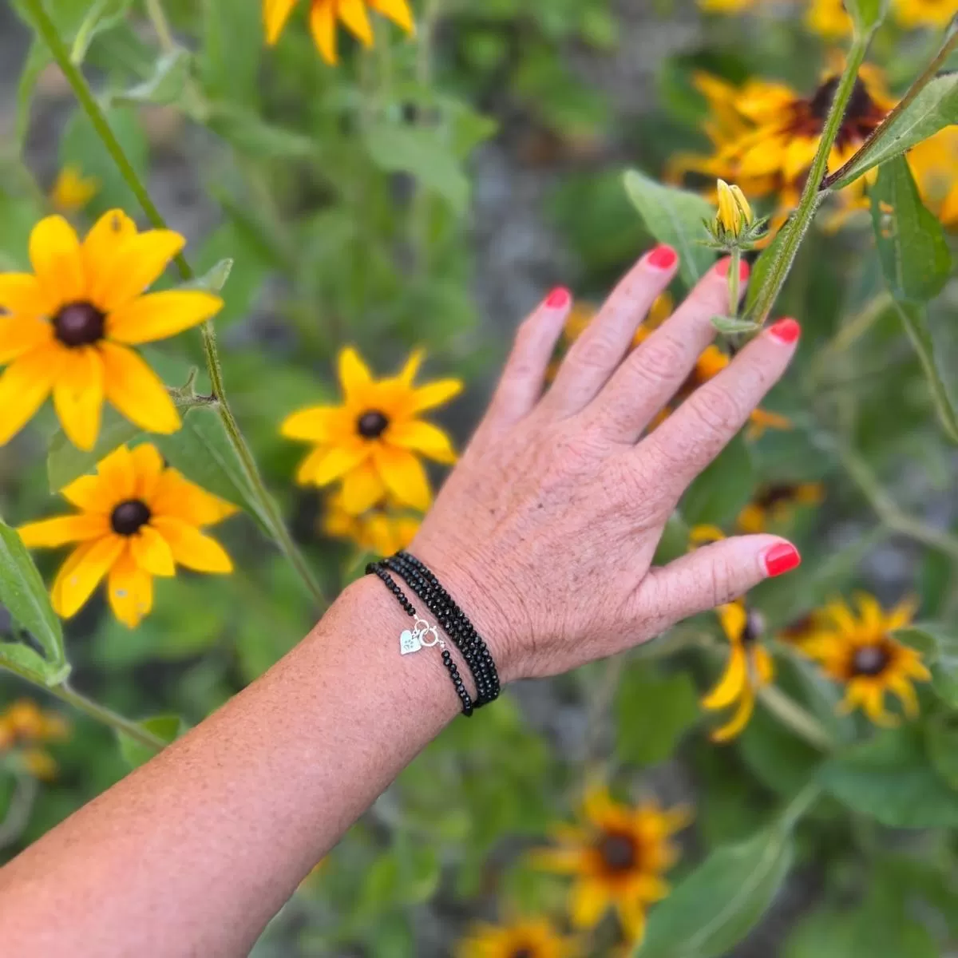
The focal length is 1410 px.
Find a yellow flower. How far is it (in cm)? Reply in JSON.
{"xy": [129, 532], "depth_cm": 56.8}
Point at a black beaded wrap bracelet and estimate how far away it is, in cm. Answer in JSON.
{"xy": [417, 633], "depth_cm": 55.9}
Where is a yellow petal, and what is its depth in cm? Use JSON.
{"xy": [160, 315], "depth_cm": 46.2}
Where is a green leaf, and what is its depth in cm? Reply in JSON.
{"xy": [907, 236], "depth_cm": 58.0}
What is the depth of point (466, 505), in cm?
60.0
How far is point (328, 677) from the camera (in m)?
0.541
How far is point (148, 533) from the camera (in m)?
0.563
